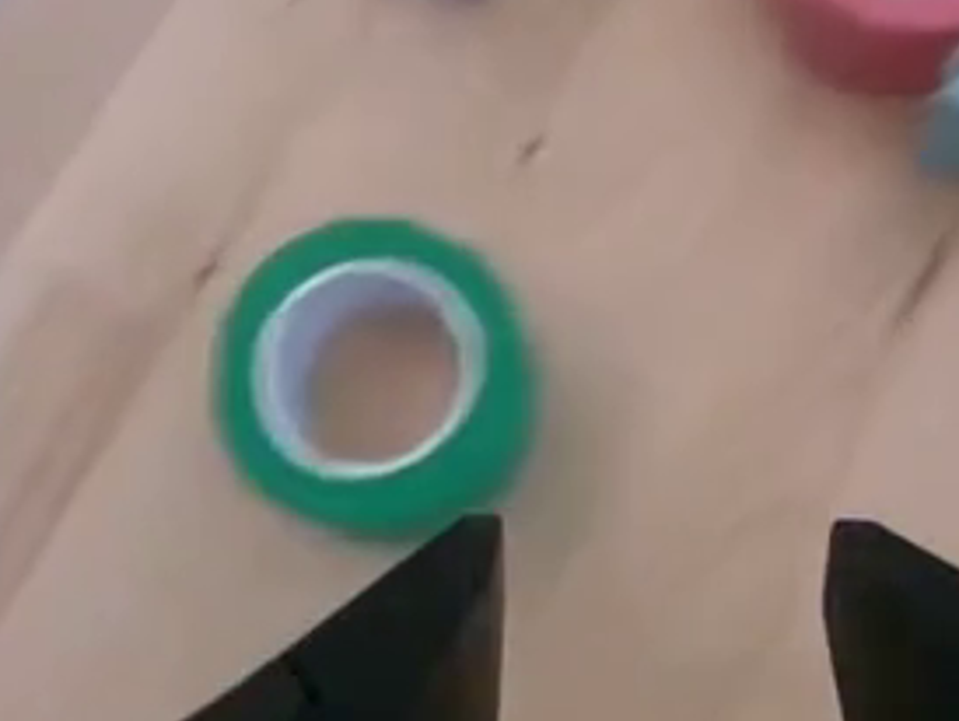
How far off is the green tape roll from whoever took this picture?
8.7 in

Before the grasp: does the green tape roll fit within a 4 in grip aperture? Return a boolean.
true

